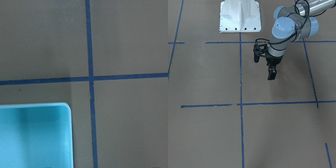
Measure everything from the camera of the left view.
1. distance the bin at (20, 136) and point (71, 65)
19.6cm.
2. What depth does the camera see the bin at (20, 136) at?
36.2cm.
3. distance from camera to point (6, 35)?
36.4cm.
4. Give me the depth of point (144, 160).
37.0cm.
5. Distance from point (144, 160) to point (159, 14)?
33.9cm.
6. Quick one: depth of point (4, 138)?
36.1cm.
